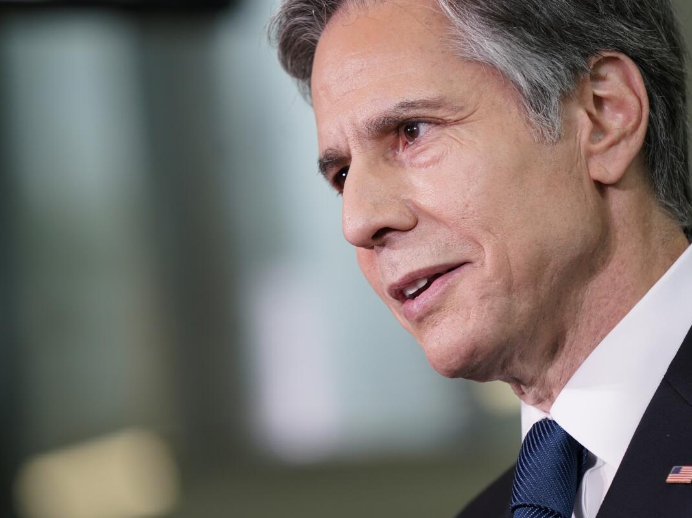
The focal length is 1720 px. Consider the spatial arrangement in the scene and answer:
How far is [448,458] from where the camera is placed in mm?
6395

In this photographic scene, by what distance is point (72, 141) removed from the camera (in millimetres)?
6435

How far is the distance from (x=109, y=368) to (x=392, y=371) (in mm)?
1045

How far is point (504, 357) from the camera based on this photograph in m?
2.65

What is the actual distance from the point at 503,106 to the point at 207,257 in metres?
3.95

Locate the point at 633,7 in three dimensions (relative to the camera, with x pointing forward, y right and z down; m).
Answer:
(2.75, 0.46, -0.40)

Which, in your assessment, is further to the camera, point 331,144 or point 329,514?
point 329,514

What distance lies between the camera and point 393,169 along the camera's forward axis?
267 centimetres

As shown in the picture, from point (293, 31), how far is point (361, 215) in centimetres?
85

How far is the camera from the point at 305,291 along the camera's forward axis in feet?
21.1

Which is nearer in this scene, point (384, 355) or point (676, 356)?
point (676, 356)

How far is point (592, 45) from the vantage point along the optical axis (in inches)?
104

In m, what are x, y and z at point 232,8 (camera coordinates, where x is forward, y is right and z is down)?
(6.63, -0.44, -0.97)

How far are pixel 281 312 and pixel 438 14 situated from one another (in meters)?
3.81

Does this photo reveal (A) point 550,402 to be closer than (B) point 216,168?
Yes

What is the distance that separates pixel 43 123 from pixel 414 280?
156 inches

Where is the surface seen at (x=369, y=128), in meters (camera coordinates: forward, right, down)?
(2.70, 0.04, -0.21)

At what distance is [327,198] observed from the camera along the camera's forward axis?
648 centimetres

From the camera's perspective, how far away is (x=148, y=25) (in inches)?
258

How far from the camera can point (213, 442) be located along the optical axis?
6327 mm

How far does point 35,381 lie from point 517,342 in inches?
155
